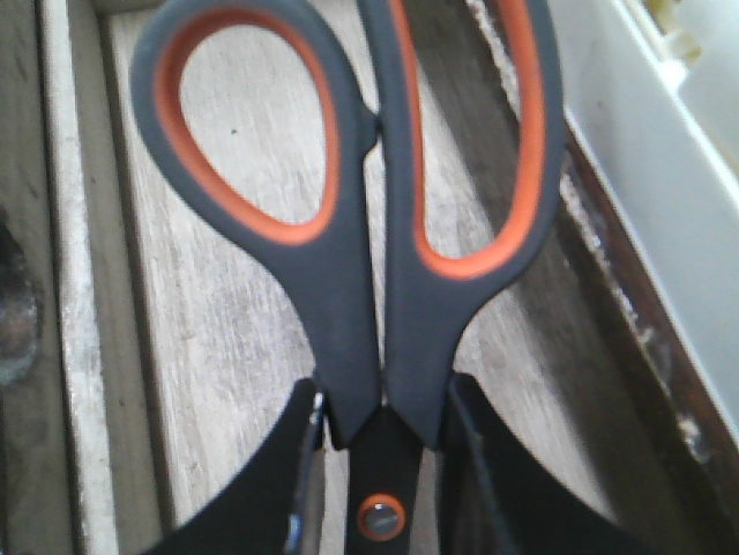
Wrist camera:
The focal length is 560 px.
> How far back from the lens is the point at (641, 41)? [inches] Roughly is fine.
4in
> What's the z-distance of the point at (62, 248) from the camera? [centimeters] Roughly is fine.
16cm
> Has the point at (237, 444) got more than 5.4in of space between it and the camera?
yes
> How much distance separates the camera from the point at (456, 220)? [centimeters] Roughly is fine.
21cm
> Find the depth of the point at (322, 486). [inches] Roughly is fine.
3in
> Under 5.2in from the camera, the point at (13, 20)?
no
